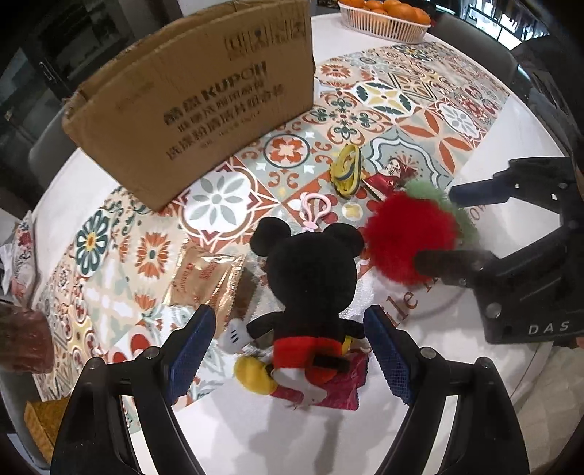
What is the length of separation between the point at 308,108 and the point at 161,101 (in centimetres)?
18.4

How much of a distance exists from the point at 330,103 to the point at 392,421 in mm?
373

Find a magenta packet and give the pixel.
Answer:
(328, 387)

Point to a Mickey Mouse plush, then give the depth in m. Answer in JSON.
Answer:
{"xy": [310, 277], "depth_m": 0.140}

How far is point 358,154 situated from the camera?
7.70 inches

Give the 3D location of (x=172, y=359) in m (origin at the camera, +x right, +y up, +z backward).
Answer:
(-0.045, -0.042, -0.070)

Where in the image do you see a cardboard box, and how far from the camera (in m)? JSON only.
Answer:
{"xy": [190, 95], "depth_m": 0.138}

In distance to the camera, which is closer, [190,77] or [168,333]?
[190,77]

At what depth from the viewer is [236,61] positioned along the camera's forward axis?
135mm

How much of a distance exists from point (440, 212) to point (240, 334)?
0.546 ft

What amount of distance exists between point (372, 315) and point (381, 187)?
0.137m

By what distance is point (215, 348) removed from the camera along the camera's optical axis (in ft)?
0.589

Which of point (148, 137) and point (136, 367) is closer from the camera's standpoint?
point (136, 367)

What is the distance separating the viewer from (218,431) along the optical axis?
0.154 meters

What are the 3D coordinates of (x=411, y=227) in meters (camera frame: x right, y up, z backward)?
(0.088, 0.015, -0.144)

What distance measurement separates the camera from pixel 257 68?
15.3 cm

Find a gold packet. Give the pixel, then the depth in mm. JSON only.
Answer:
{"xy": [204, 281], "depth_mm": 164}

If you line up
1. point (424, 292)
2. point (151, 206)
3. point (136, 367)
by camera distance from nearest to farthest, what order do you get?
point (136, 367)
point (424, 292)
point (151, 206)

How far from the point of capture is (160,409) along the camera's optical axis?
0.154 ft

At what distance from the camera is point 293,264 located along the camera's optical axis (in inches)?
5.67

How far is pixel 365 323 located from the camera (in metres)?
0.113
